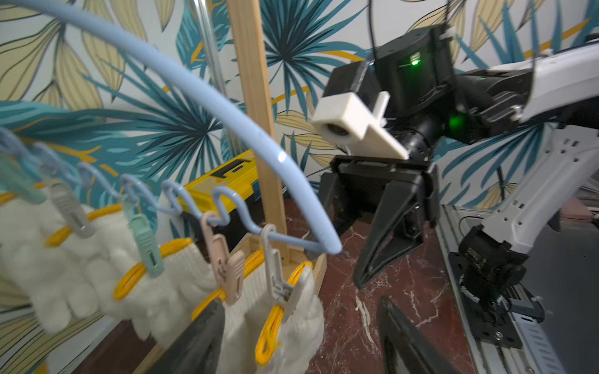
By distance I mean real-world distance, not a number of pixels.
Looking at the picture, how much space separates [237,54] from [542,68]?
15.35 inches

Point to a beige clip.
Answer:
[275, 275]

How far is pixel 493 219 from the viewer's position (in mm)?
382

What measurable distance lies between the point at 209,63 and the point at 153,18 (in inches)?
7.33

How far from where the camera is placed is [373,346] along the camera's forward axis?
0.395 metres

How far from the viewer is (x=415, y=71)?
19.2cm

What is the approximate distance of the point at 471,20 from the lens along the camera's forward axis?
483 millimetres

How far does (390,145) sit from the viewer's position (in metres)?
0.174

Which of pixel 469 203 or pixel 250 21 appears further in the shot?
pixel 469 203

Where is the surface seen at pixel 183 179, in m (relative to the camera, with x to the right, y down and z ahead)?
(-0.368, -0.019, 0.665)

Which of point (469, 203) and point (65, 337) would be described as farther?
point (469, 203)

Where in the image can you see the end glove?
(291, 321)

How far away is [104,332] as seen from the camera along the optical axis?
47.1 centimetres

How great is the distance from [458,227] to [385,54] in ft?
2.061

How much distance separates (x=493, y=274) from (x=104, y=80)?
85.8 centimetres

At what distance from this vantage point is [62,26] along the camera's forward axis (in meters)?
0.391

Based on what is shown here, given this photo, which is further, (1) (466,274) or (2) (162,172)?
(2) (162,172)

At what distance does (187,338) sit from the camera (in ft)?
0.231

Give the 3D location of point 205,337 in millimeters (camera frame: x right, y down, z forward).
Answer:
(-34, 52, 76)
